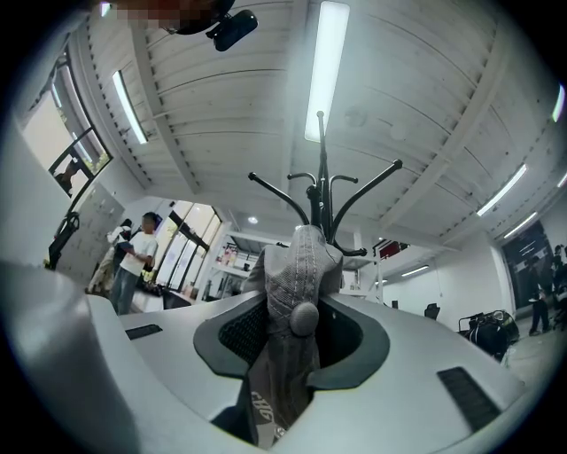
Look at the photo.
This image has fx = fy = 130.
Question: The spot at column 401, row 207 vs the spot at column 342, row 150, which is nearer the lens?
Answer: The spot at column 342, row 150.

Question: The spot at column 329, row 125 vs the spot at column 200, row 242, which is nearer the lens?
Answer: The spot at column 329, row 125.

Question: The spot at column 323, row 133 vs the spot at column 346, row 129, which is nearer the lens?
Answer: The spot at column 323, row 133.

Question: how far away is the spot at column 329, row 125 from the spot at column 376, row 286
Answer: Around 6.5 ft.

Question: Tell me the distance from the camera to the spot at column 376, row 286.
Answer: Around 4.8 ft.

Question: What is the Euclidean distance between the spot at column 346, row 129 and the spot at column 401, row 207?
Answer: Around 4.9 ft.

